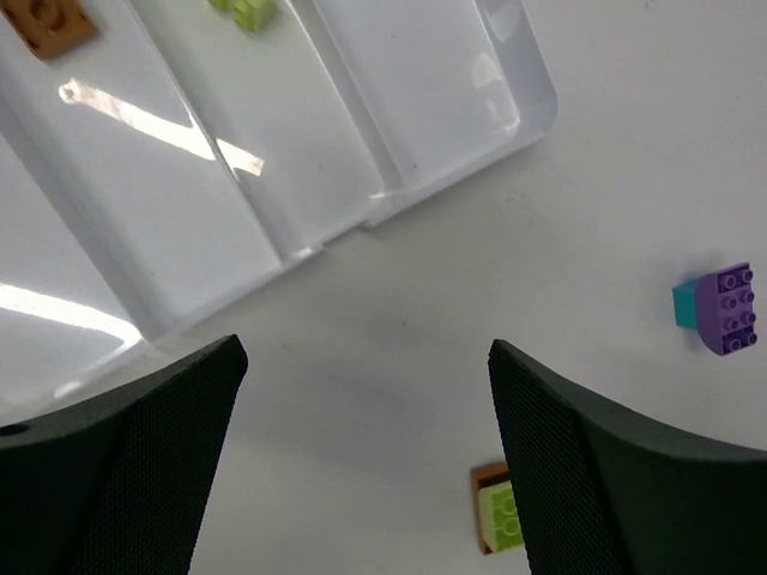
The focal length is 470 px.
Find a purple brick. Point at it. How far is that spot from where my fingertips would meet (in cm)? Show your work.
Where the fingertips would meet: pixel (363, 346), depth: about 14.9 cm
Purple brick: pixel (726, 309), depth: about 32.8 cm
Ahead = object depth - fingertip depth = 32.8 - 14.9 = 17.9 cm
Right of the fingertips: about 25.0 cm
Down from the fingertips: about -0.4 cm
Straight-line distance = sqrt(ahead^2 + right^2 + down^2) = sqrt(17.9^2 + 25.0^2 + (-0.4)^2) = 30.8 cm
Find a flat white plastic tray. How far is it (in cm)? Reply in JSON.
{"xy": [420, 108], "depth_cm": 28.9}
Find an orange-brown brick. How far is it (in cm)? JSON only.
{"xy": [48, 24], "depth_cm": 22.5}
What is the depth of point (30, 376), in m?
0.255
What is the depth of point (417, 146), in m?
0.292
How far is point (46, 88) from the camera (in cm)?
23.8
